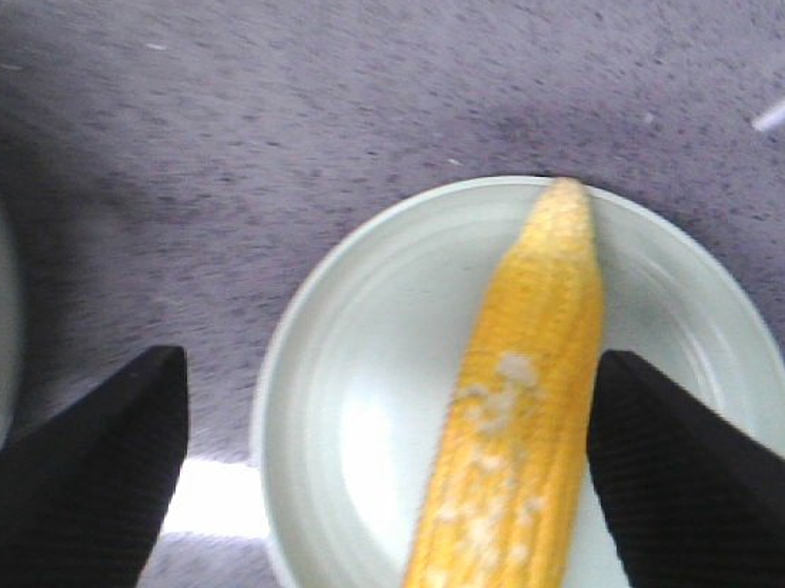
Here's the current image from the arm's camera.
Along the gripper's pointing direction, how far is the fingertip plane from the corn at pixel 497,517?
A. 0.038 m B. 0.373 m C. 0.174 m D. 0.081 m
D
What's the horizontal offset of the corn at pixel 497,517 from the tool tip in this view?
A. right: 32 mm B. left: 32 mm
A
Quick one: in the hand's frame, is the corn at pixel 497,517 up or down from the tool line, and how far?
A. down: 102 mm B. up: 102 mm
A
